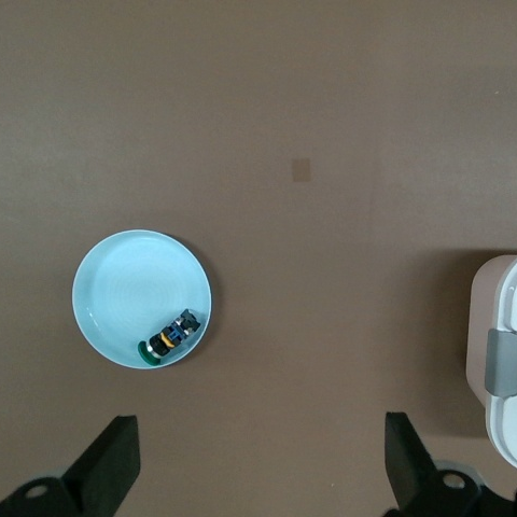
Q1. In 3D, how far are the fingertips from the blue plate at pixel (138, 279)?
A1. 0.445 m

